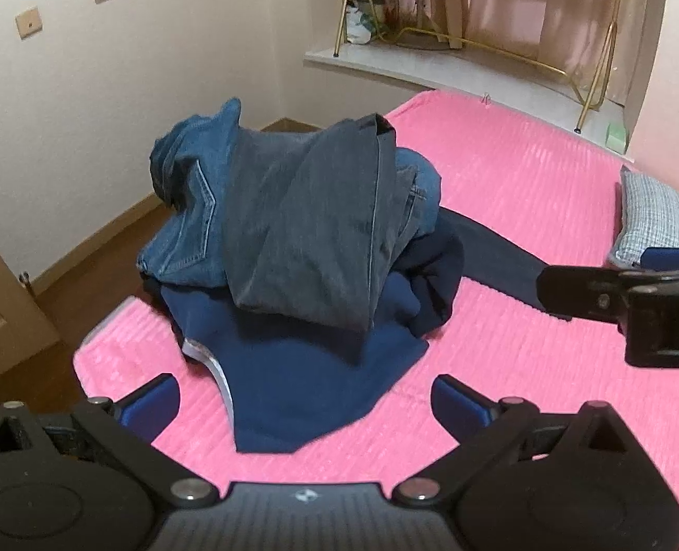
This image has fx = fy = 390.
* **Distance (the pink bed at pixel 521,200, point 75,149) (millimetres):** 1552
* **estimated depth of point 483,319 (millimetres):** 577
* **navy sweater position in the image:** 302,383
